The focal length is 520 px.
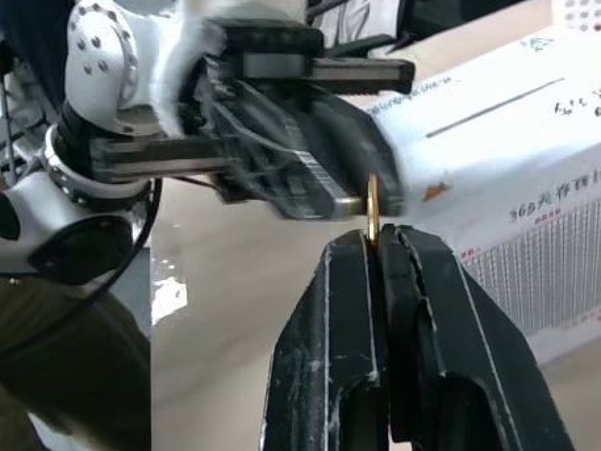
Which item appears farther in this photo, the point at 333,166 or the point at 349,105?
the point at 349,105

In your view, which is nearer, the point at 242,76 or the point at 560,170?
the point at 242,76

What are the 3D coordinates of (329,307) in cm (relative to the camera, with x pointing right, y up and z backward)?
(0.4, -1.1, -7.0)

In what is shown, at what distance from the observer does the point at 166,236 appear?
54.6cm

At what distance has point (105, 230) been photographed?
1.186 ft

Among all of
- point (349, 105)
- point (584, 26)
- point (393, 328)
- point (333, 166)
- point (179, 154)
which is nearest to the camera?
point (393, 328)

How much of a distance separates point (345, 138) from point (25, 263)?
11.60 inches

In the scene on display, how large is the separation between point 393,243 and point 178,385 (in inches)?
13.07

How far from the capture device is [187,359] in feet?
1.302

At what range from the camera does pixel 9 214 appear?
33.5cm

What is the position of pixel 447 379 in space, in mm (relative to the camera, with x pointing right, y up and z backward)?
(17, -18, -60)

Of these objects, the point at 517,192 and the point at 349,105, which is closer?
the point at 349,105

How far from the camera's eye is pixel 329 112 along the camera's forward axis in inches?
5.55

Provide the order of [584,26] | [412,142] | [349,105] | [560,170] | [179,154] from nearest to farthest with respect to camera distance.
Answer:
[349,105] < [179,154] < [560,170] < [412,142] < [584,26]

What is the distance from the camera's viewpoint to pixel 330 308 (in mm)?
69

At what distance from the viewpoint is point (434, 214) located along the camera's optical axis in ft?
0.721

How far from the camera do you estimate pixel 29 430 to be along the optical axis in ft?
1.927

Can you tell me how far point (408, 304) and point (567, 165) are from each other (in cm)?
18.7

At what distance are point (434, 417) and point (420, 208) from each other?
170 millimetres

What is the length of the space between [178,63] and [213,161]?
3.9cm

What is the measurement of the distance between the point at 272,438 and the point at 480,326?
0.029 meters

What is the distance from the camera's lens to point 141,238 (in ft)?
1.262

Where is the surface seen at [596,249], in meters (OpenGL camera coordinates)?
(0.149, -0.012, -0.254)
